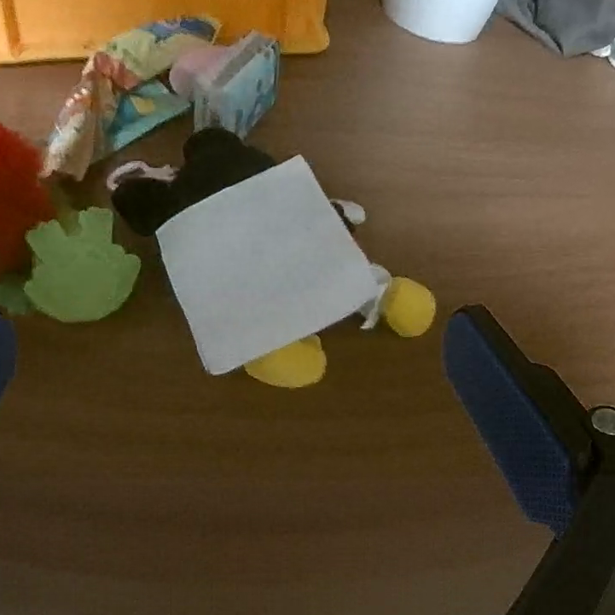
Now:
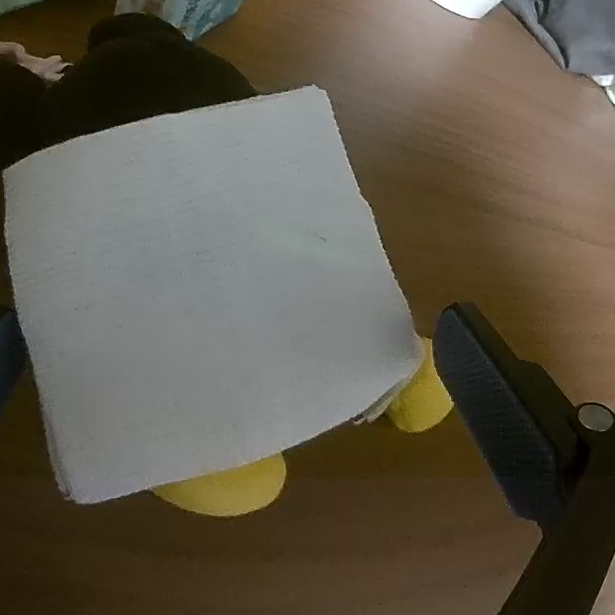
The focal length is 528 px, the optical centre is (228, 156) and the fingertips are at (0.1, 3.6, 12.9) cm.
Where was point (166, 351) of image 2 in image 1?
[247, 295]
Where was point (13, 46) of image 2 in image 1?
[139, 164]
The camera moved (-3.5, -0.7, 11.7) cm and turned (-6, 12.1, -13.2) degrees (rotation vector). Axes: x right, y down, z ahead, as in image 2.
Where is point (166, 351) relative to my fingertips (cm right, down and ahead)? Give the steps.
Match in image 1: (247, 295)
Lens distortion: small
With the camera's turn undone = (247, 295) rotated by (6, -12.1, 13.2) degrees = (110, 228)
Disparity in y = 228 - 351 = -123 px
Pixels from centre = 228 - 156 = 72 px
Depth = (focal length × move down - pixels from centre × move ahead) / disparity = (528 × (-0.7) - 72 × 11.7) / (-123) = (-369.6 - 842.4) / (-123) = -1212 / (-123) = 9.9 cm
Right of the camera ≈ -1.2 cm
Down from the camera ≈ 3.8 cm
Offset = (right, down, depth) - fingertips = (-1.2, 3.8, 9.9) - (0.1, 3.6, 12.9) = (-1.3, 0.2, -3.0) cm
Between the fingers? maybe
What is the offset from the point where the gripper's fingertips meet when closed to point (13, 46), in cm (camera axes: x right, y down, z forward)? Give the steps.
Match in image 1: (139, 164)
Lens distortion: too large to triangulate
Depth by eye ≈ 16.9 cm
Right of the camera ≈ -7.5 cm
Down from the camera ≈ -3.8 cm
Offset = (right, down, depth) - fingertips = (-7.5, -3.8, 16.9) - (0.1, 3.6, 12.9) = (-7.6, -7.4, 4.0) cm
Between the fingers? no
